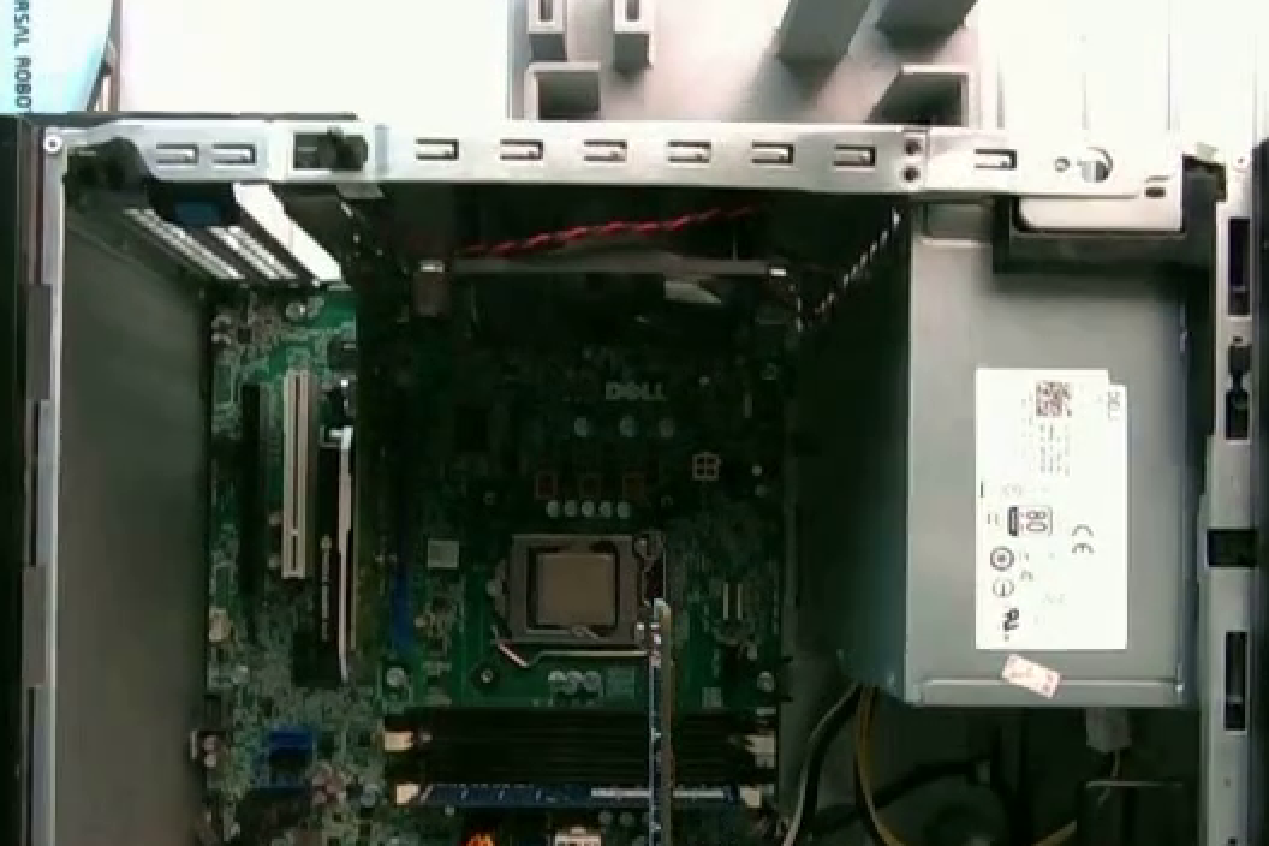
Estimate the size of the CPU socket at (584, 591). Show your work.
Actual span ≈ 5.5 cm
Edge pixels: (507, 589), (639, 593)
Span in the image = √((639 − 507)² + (593 − 589)²) = 132 px
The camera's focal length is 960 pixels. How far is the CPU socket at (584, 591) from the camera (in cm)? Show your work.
Depth = focal length × actual span / span in the image = 960 × 5.5 / 132 = 40.0 cm
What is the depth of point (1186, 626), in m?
0.261
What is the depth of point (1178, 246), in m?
0.254
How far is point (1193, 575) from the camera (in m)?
0.261
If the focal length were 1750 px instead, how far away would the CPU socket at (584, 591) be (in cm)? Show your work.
Depth = focal length × actual span / span in the image = 1750 × 5.5 / 132 = 72.9 cm
